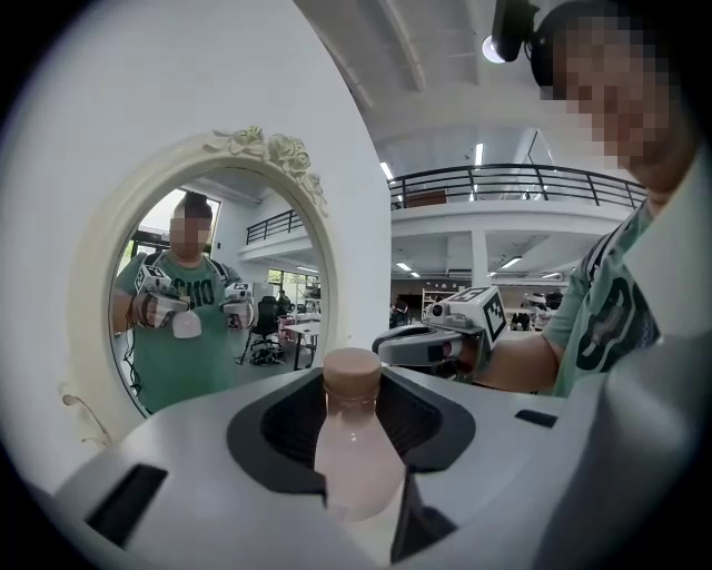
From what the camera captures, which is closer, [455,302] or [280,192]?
[455,302]

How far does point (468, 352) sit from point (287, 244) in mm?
4613

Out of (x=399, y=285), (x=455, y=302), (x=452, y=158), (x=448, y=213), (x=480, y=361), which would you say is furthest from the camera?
(x=399, y=285)

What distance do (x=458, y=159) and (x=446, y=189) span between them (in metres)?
2.317

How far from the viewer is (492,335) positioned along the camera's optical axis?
0.568 ft

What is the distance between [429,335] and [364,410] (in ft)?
0.428

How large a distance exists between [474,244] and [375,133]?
3.551m

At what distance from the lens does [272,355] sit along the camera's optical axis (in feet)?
9.262

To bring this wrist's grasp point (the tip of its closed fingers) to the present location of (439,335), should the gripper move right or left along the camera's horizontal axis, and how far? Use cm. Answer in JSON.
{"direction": "right", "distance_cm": 9.6}

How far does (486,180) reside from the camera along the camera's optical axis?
237.5 centimetres

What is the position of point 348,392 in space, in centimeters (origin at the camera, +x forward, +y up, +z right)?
(9.1, -6.4, -0.3)

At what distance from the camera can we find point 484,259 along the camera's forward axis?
2.124 meters

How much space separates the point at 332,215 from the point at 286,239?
4.341 m

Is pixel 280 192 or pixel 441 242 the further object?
pixel 441 242

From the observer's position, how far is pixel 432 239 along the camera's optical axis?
3.109 metres

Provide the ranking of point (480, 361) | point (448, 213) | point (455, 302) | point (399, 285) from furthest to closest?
point (399, 285) > point (448, 213) > point (455, 302) > point (480, 361)

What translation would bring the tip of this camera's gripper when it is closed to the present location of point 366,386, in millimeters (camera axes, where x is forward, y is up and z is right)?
(-20, -6, -1)

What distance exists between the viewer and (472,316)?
0.187 m

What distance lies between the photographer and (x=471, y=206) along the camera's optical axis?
2220 mm

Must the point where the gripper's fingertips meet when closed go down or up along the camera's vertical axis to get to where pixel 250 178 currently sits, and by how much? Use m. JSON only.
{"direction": "up", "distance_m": 0.258}

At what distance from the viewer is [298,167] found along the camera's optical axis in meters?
0.297

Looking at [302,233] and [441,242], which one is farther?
[302,233]

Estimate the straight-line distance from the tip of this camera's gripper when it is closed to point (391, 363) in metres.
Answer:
0.077

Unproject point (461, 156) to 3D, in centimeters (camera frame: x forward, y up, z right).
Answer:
(355.7, 362.0, 300.2)

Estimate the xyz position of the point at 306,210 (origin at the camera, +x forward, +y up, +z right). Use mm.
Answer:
(380, 180, -115)

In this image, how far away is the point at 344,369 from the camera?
91mm

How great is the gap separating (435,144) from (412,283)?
4.831 m
